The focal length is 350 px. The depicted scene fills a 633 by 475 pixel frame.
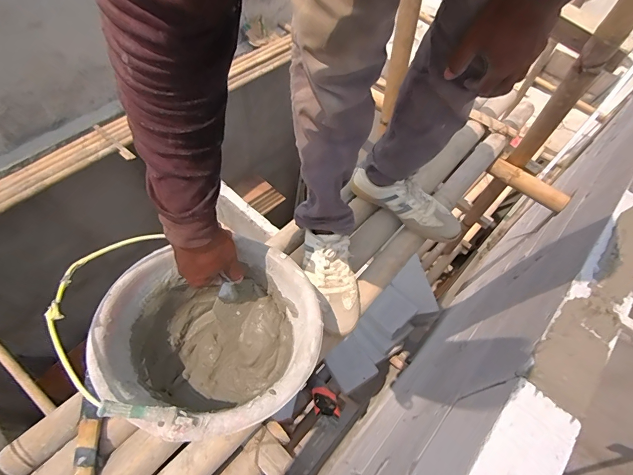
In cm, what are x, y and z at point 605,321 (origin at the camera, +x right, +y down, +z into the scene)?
(38.3, 11.1, 46.8)

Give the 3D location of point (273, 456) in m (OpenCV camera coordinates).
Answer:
(-0.073, 0.375, 0.605)

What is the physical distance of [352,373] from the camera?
1638 mm

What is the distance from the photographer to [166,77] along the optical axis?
29.7 cm

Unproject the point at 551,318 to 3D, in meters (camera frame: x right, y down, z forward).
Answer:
(0.317, 0.109, 0.476)

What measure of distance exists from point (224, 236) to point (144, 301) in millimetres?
200

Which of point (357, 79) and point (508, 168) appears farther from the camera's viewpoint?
point (508, 168)

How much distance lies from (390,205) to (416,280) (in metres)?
1.11

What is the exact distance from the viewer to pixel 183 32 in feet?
0.90

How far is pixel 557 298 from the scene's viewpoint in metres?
0.51

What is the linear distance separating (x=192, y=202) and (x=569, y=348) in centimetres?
49.1

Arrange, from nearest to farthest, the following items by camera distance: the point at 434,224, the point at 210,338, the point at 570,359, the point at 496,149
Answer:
the point at 570,359 → the point at 210,338 → the point at 434,224 → the point at 496,149

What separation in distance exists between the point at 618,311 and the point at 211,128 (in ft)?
1.86

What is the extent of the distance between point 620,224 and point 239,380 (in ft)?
2.13

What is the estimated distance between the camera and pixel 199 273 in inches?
17.94

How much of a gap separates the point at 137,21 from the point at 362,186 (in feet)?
2.04

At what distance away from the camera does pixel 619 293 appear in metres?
0.49

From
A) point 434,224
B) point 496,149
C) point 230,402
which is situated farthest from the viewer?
point 496,149

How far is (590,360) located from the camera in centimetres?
44.3

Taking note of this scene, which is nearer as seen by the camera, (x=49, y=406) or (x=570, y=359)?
(x=570, y=359)

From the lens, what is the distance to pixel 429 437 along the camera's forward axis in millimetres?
576

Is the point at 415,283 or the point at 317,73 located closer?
the point at 317,73

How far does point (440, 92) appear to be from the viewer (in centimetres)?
57.3
